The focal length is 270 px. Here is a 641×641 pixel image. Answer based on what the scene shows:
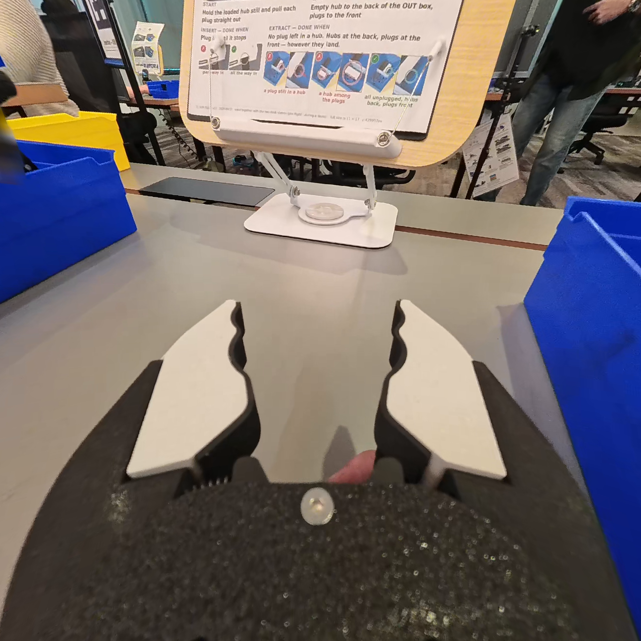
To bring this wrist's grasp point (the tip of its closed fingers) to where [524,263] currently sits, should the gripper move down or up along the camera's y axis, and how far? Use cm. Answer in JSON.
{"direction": "up", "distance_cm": 6.2}

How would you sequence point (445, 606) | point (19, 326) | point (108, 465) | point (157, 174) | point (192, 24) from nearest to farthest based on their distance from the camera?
point (445, 606) < point (108, 465) < point (19, 326) < point (192, 24) < point (157, 174)

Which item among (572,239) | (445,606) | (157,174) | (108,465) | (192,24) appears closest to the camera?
(445,606)

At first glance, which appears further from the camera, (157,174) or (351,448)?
(157,174)

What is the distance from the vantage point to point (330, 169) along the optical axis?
1.659m

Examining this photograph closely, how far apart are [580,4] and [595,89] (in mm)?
401

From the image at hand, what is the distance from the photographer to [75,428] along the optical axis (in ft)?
0.603

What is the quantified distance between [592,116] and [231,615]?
491.5 centimetres

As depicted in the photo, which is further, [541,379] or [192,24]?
[192,24]

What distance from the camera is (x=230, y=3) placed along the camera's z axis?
0.288m

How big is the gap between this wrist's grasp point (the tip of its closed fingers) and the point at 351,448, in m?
0.101

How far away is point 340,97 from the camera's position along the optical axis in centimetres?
27.3

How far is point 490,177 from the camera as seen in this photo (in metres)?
1.913

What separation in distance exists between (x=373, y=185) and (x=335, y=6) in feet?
0.558

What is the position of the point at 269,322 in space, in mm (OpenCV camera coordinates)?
(-50, 2, 262)

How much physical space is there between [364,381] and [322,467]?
71mm

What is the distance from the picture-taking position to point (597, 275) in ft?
0.576

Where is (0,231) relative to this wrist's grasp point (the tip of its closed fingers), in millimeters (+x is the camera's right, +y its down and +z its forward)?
(-308, -76, 116)

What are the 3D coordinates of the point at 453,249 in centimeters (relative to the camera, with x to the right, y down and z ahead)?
(18.2, -9.6, 36.7)

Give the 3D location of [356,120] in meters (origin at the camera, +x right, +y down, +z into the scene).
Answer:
(0.036, -0.202, 0.272)

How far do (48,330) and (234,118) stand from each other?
28.3 centimetres

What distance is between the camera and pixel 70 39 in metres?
1.054

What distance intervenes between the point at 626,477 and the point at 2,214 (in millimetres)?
504

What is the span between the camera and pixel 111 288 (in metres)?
0.298

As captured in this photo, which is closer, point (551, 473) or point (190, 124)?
point (551, 473)

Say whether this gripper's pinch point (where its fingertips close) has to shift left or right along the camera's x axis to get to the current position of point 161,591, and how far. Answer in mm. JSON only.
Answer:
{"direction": "left", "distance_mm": 23}

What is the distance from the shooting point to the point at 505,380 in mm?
214
